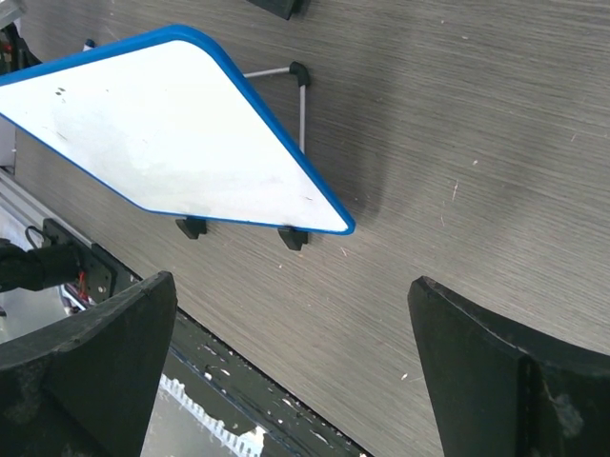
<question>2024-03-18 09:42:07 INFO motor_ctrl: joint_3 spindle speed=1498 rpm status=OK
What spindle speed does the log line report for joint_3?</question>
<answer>1498 rpm</answer>
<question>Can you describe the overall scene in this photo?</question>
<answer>A small white panel with a blue rim stands on a grey wood-grain surface, held up by a thin metal support with black plastic pieces. Two dark gripper fingers reach in from the bottom corners. Along the left side there is a dark, worn rail with some black mechanical parts and cables.</answer>
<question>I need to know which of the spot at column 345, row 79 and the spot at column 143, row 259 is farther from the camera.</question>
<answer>The spot at column 143, row 259.</answer>
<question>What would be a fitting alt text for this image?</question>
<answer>A robot gripper's view of a blue-edged white panel standing on a grey wood-grain tabletop.</answer>
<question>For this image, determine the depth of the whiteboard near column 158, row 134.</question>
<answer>11.7 inches.</answer>
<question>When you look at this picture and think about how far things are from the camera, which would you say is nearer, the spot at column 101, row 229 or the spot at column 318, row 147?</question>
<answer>The spot at column 318, row 147.</answer>
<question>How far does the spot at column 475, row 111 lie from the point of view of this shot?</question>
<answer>12.0 inches.</answer>
